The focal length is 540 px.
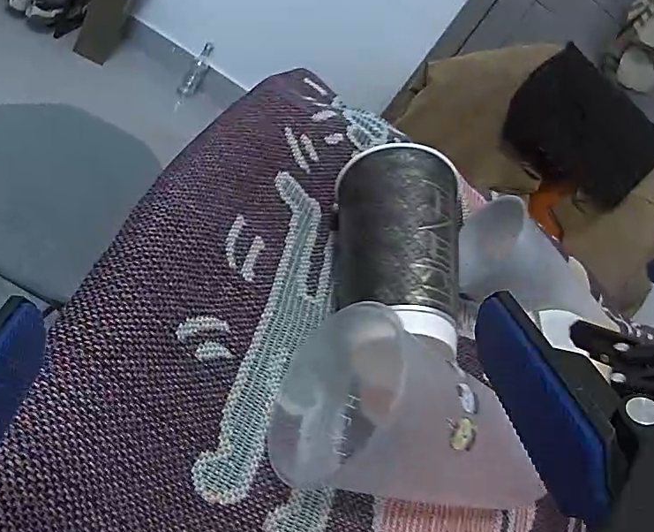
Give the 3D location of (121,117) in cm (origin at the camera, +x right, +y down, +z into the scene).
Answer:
(-60.5, -42.4, 147.4)

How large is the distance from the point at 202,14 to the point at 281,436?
1.68 m

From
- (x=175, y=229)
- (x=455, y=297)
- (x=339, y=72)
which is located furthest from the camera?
(x=339, y=72)

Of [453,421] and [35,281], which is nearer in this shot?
[453,421]

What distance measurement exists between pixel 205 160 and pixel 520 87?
2.652 ft

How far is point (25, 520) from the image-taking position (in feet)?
0.49

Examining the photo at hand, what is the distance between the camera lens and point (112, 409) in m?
0.20

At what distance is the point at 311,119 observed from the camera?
1.341ft

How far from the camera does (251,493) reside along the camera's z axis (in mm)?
229

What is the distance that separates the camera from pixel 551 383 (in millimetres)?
91

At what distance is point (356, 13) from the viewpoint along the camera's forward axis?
1.55 metres

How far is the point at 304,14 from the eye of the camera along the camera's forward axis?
157.9 centimetres

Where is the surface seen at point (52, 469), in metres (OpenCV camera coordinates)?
(-0.092, 0.077, 0.166)

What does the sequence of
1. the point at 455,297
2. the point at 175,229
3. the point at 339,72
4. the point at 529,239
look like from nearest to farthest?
the point at 175,229 → the point at 455,297 → the point at 529,239 → the point at 339,72

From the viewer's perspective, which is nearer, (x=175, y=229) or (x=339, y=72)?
(x=175, y=229)

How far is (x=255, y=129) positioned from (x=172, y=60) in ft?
5.13

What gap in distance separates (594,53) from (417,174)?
1.52 metres

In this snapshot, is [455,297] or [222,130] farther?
[222,130]

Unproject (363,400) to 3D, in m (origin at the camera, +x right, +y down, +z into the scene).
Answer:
(0.015, 0.054, 0.214)

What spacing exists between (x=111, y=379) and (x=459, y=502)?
7.66 inches

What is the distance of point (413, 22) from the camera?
5.077ft

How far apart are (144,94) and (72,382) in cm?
160.5

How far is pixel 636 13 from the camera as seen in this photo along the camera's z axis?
1.33 metres
